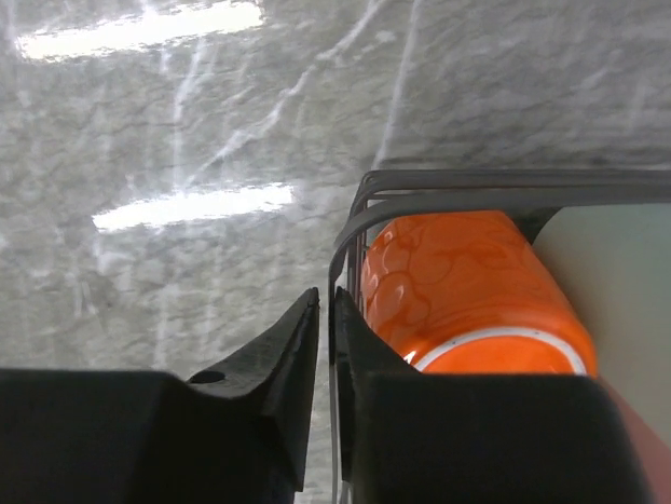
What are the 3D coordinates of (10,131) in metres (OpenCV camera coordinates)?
(-0.170, -0.063, 0.221)

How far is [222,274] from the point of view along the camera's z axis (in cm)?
26.1

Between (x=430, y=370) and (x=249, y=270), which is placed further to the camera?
(x=249, y=270)

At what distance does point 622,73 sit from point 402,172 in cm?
11.8

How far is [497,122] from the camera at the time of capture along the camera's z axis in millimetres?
217

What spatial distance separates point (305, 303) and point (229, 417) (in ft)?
0.275

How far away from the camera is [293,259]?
256 mm

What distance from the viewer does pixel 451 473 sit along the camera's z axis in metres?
0.029

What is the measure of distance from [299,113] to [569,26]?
135 mm

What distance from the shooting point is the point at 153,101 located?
21.3 cm

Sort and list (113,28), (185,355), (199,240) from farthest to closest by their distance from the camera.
(185,355), (199,240), (113,28)

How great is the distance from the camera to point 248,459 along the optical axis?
0.192 feet

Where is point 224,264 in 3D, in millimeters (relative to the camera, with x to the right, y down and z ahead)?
(-67, 8, 258)

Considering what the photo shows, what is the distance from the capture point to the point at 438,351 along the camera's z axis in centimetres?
14.4

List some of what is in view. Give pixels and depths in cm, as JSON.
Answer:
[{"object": "orange mug", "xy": [462, 284], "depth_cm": 15.4}]

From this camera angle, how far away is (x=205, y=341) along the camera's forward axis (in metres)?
0.286

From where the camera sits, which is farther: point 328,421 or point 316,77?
point 328,421

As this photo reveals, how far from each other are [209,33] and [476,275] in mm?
164
